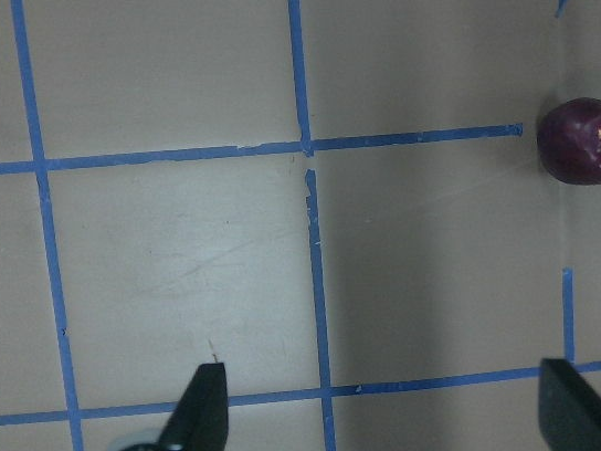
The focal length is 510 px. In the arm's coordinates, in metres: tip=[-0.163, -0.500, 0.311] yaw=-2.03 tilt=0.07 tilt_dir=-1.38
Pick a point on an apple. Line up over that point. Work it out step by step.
Apple: at (589, 140)
Spot straight below the gripper: (337, 225)
Gap right in the image: about 0.196 m
Gap up in the image: about 0.073 m
Image right, in the arm's axes = (cos(yaw), sin(yaw)) = (cos(-2.03), sin(-2.03)) = (-0.443, -0.896)
Image up, in the arm's axes = (-sin(yaw), cos(yaw)) = (0.896, -0.443)
Move = gap right * image right + gap up * image up = 0.196 * (-0.443, -0.896) + 0.073 * (0.896, -0.443) = (-0.021, -0.208) m
Target = tip + move = (-0.163, -0.500) + (-0.021, -0.208) = (-0.184, -0.708) m
Length of the move = sqrt((-0.021)^2 + (-0.208)^2) = 0.209 m
Already lined up (within 0.02 m)? 0.209 >= 0.02, so no
